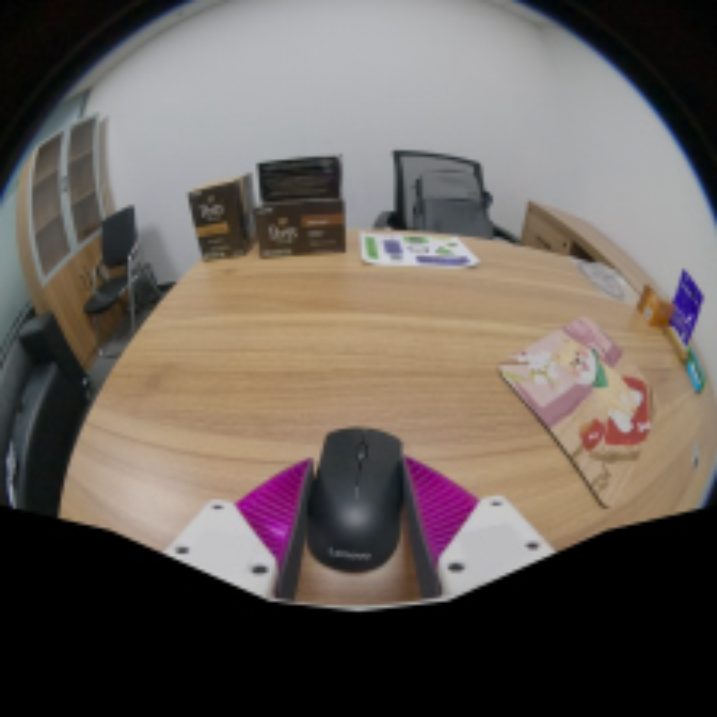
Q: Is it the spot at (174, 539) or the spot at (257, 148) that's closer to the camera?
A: The spot at (174, 539).
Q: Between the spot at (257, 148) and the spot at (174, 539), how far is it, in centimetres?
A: Approx. 173.9 cm.
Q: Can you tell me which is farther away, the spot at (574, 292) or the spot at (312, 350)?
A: The spot at (574, 292).
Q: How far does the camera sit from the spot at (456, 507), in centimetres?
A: Approx. 10.2 cm.
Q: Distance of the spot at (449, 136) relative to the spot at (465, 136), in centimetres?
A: Approx. 9.7 cm.
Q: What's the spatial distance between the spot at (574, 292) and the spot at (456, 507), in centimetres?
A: Approx. 50.4 cm.
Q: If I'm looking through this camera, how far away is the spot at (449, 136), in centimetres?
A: Approx. 110.1 cm.
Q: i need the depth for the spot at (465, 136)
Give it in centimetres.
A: Approx. 108.5 cm.
